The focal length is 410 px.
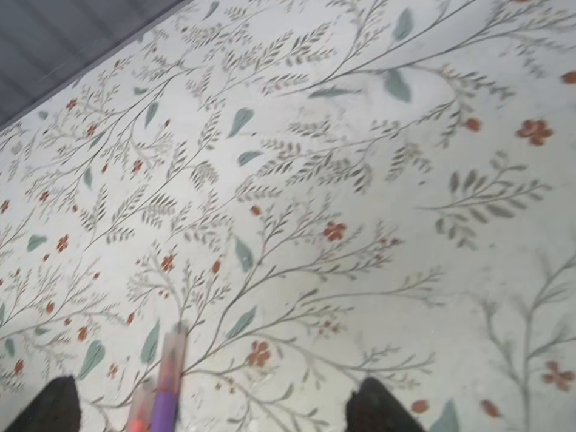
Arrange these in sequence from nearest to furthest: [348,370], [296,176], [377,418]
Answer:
[377,418] → [348,370] → [296,176]

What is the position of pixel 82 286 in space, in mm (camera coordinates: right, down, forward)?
(-190, 60, 355)

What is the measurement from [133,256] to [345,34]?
25.7cm

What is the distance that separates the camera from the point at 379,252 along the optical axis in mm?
272

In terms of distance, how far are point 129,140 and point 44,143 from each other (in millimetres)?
154

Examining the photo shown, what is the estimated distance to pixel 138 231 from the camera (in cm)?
35.3

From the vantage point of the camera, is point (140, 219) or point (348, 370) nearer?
point (348, 370)

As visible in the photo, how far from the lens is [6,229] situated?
433 mm

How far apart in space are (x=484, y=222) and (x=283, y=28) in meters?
0.238

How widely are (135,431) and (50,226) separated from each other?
0.236 meters

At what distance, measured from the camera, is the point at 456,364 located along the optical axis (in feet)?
0.778

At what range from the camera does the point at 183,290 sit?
314 millimetres

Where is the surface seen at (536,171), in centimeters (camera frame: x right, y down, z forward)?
(13.6, -2.6, 25.7)

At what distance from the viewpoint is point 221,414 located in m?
0.269

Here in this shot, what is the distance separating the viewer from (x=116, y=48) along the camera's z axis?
511mm

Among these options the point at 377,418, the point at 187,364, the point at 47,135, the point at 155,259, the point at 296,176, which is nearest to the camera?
the point at 377,418

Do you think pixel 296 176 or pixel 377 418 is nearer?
pixel 377 418

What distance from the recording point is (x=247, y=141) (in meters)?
0.345

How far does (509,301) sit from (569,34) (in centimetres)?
16.3

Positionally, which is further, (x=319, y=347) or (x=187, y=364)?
(x=187, y=364)

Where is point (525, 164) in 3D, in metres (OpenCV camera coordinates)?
(0.132, -0.030, 0.260)

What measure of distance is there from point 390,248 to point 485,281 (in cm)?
5.0

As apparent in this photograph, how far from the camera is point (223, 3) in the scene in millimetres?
432
